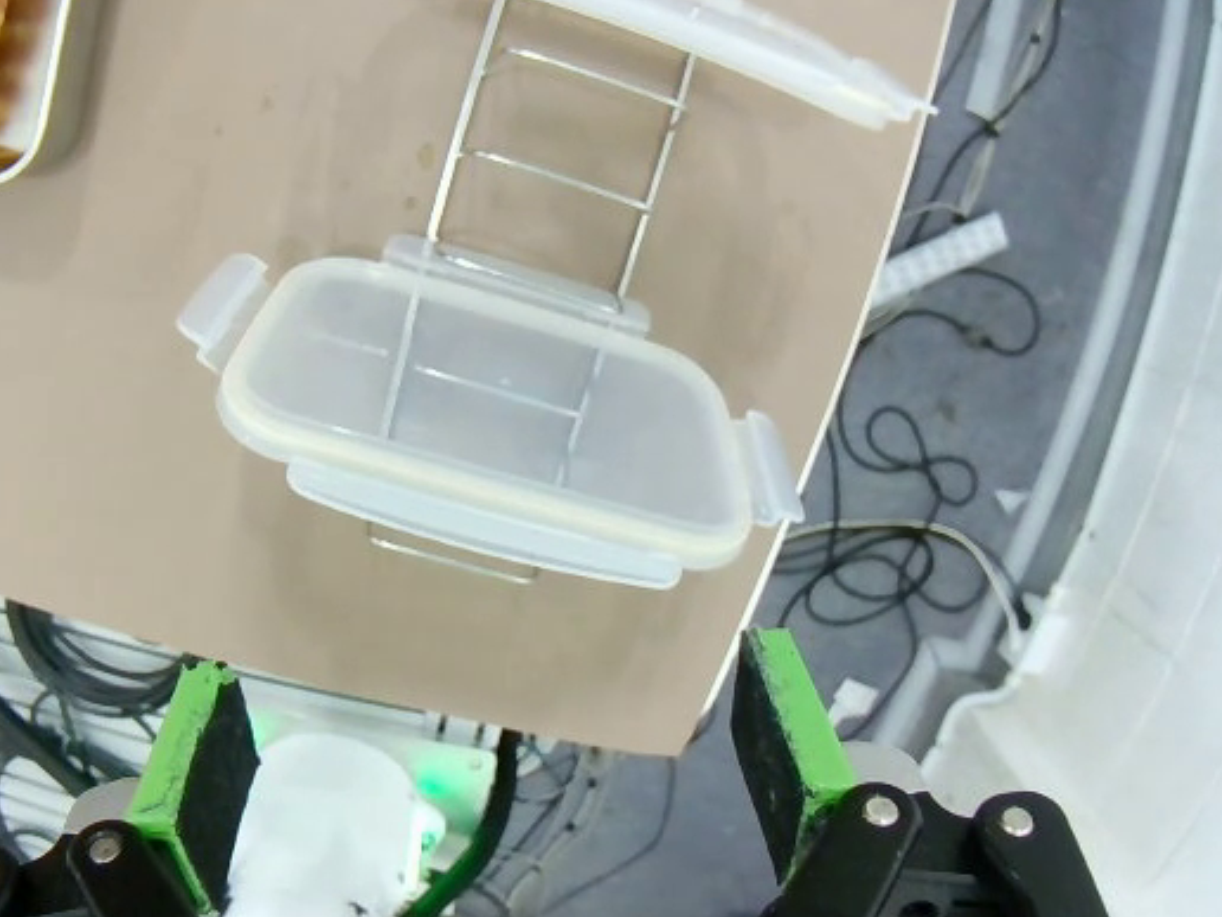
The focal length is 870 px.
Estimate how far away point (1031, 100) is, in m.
1.15
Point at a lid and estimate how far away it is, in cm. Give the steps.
Pixel: (481, 420)
Edges: (238, 342), (800, 514)
Size in pixels = √((800 - 238)² + (514 - 342)²) = 588 px
True size ≈ 21.0 cm
Distance = focal length × true size / size in pixels = 870 × 21.0 / 588 = 31.1 cm
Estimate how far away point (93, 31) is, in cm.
34.2
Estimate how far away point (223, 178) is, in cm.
37.0
